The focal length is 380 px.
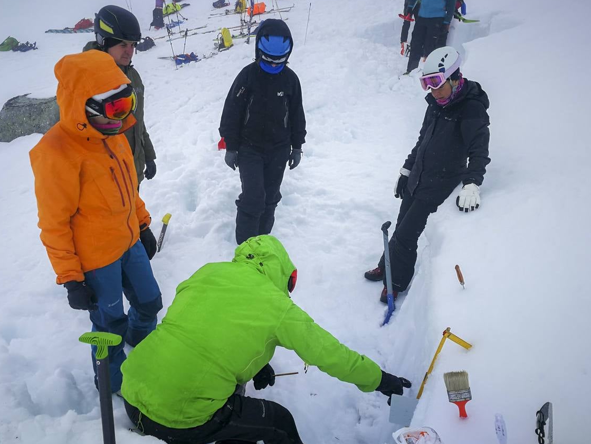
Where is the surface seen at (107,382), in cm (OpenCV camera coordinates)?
(-84, 72, 169)

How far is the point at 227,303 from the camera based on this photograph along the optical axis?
1.71 metres

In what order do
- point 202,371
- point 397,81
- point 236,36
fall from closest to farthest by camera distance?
1. point 202,371
2. point 397,81
3. point 236,36

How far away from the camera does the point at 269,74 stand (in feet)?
10.6

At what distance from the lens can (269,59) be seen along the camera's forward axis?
3113 millimetres

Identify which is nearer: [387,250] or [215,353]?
[215,353]

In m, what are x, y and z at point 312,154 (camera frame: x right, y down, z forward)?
(0.27, -1.08, 6.02)

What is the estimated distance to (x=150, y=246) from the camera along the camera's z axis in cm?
270

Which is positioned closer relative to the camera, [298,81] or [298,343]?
[298,343]

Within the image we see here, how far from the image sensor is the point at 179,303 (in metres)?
1.76

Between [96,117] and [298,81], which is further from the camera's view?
[298,81]

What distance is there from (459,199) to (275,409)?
198cm

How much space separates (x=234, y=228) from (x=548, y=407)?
3321 millimetres

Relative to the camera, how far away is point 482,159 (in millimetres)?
2781

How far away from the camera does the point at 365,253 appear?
13.5 ft

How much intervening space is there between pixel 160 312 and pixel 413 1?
25.9 feet

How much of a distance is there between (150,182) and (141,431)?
139 inches

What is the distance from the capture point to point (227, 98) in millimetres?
3351

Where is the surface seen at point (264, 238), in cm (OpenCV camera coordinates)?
(-18, 9, 210)

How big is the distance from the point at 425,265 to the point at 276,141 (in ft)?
5.72

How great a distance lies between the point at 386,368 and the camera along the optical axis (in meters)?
2.84

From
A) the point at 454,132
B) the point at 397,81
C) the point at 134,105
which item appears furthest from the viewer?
the point at 397,81

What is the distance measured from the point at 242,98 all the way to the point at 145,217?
1371 mm
